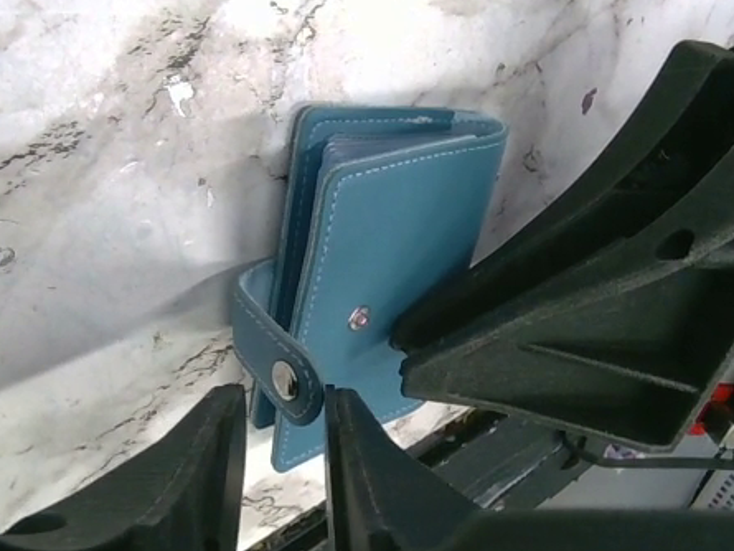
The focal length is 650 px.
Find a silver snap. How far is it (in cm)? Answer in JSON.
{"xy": [284, 378], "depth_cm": 16.1}
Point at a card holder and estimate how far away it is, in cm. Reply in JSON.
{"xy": [391, 183], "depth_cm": 16.8}
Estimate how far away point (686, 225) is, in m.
0.16
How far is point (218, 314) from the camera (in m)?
0.18
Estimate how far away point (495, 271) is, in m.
0.20
